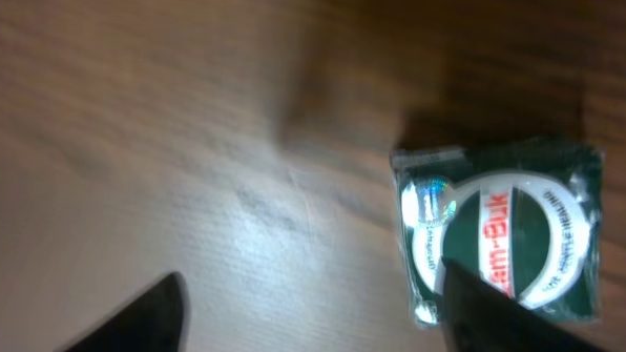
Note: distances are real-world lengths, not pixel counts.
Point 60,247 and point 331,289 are 14.0 centimetres apart.
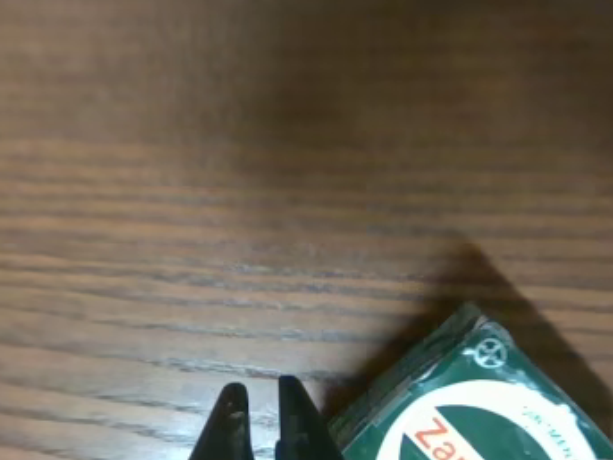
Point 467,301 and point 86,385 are 11.8 centimetres apart.
